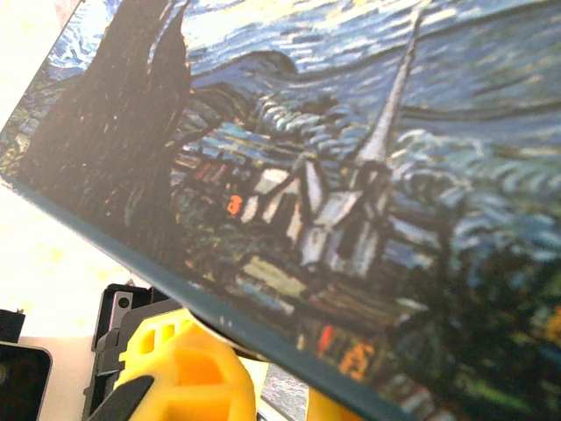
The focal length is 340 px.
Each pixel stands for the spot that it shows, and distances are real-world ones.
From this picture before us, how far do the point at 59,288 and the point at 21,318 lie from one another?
537 mm

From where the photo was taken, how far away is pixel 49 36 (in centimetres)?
52.6

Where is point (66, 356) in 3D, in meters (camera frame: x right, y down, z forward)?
(-0.100, 0.068, 0.156)

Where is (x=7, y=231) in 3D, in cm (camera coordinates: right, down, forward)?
(-43.3, 3.8, 53.1)

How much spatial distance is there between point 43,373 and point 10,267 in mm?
520

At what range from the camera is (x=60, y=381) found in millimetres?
151

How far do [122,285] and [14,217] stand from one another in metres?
0.478

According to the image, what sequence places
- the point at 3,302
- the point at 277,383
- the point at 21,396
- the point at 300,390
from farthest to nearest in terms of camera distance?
the point at 3,302, the point at 277,383, the point at 300,390, the point at 21,396

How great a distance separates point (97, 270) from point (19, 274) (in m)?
0.118

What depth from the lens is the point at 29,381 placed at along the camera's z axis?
0.140 metres

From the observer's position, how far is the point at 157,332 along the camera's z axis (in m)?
0.146

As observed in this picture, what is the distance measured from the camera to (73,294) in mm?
614

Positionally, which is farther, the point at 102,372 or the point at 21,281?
the point at 21,281

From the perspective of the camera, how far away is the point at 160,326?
0.147m

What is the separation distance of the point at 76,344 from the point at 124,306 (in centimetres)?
3.0

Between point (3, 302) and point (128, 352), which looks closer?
point (128, 352)

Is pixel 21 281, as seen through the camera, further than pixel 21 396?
Yes

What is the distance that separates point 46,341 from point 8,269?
0.514m

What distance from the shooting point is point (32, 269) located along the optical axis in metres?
0.564

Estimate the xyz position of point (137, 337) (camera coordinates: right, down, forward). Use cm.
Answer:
(-6.4, 5.6, 14.8)

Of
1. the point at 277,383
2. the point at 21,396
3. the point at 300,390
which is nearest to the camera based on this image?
the point at 21,396

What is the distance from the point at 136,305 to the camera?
0.192m

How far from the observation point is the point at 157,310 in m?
0.152
